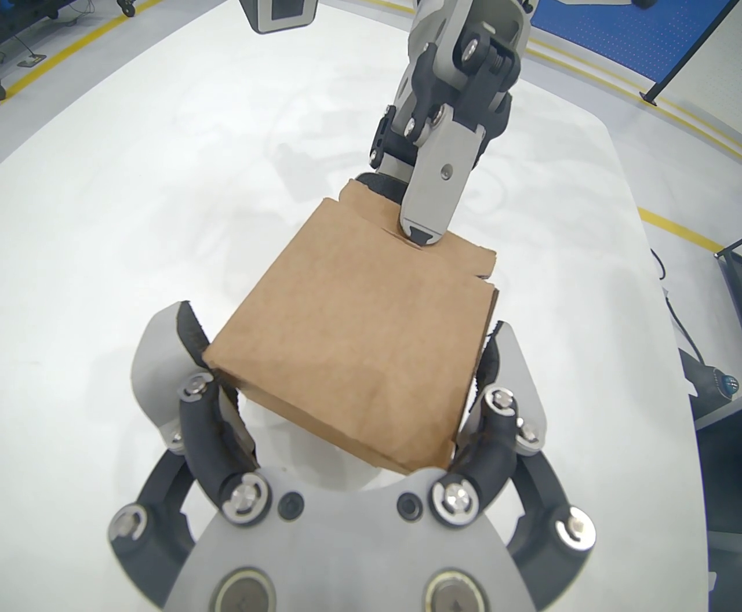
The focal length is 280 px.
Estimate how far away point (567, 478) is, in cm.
16.3
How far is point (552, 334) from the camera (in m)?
0.21
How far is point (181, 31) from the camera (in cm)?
29.7
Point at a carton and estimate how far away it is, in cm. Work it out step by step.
Pixel: (360, 331)
Endpoints: (268, 270), (471, 378)
Size in pixels = √((471 - 268)² + (378 - 270)²) = 230 px
Actual size ≈ 8.1 cm
Distance from the camera = focal length · actual size / size in pixels = 280 · 8.1 / 230 = 9.9 cm
